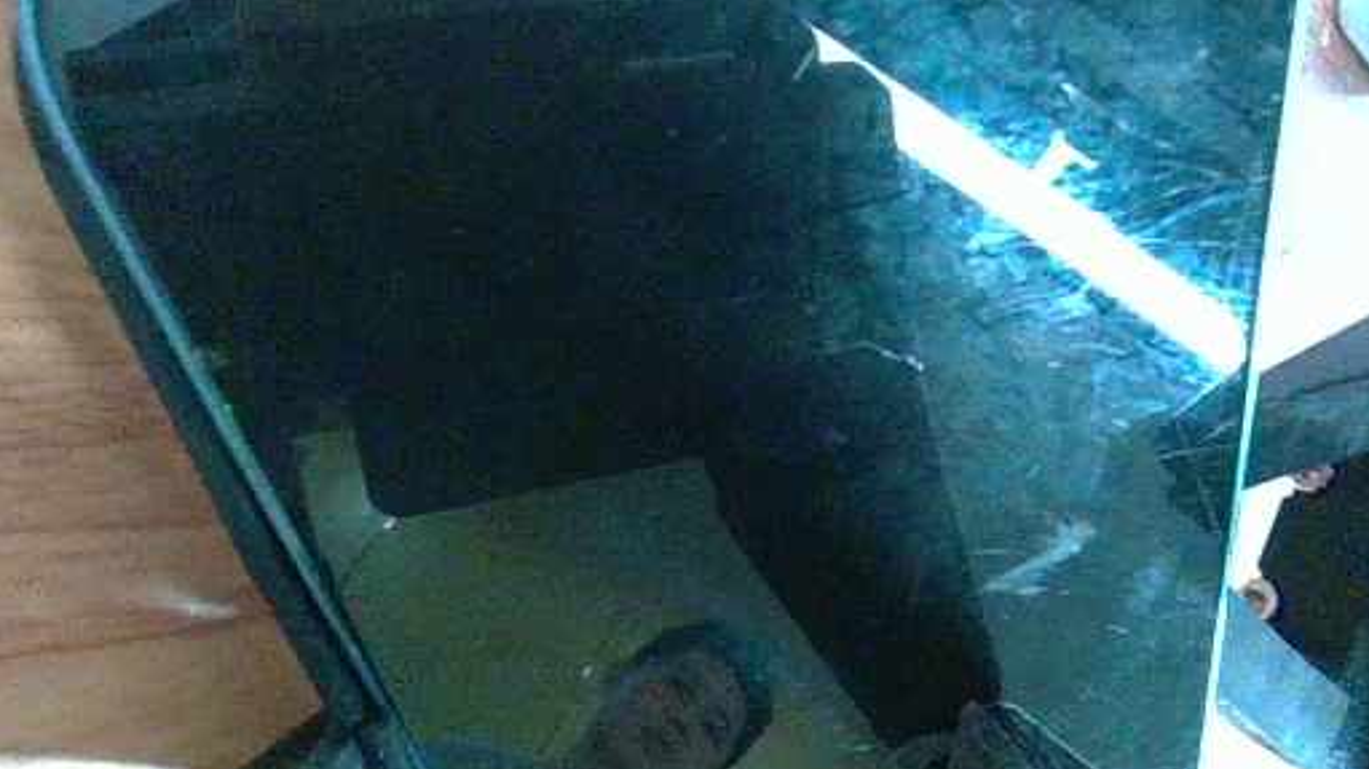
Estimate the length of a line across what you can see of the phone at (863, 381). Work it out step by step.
Real size ~ 9.4 cm
Endpoints: (156, 381), (1247, 381)
Size in pixels = 1247 - 156 = 1091 px
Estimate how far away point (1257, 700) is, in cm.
13.4
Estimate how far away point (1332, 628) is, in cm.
14.1
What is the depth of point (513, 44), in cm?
7.2
